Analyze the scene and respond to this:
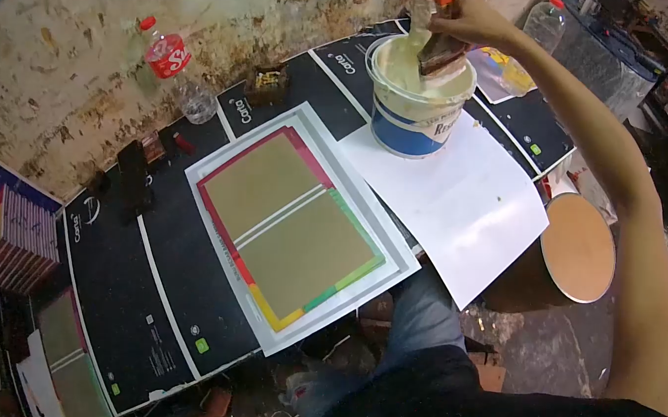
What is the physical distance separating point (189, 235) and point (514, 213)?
698 mm

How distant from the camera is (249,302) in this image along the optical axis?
52.4 cm

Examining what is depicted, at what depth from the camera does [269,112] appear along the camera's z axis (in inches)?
26.95

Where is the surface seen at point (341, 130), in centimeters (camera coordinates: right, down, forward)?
(1.6, -17.0, 64.5)

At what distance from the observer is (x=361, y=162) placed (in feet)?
2.013

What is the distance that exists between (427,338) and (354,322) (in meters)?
0.784

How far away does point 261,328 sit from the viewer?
503mm

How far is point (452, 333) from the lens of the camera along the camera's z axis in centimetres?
53.3

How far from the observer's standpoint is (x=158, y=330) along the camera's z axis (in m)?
0.523

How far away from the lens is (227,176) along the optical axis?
0.632 m

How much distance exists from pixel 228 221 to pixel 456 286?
490 mm

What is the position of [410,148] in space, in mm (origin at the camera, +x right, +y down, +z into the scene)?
(151, -122, 585)

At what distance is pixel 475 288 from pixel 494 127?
1.252 ft

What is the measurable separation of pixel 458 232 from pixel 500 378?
393mm

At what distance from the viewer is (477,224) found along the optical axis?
1.847 ft

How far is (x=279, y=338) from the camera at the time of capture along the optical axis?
497 millimetres

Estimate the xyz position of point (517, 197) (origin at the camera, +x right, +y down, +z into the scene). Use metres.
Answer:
(0.399, -0.031, 0.572)

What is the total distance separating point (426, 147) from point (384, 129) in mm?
91
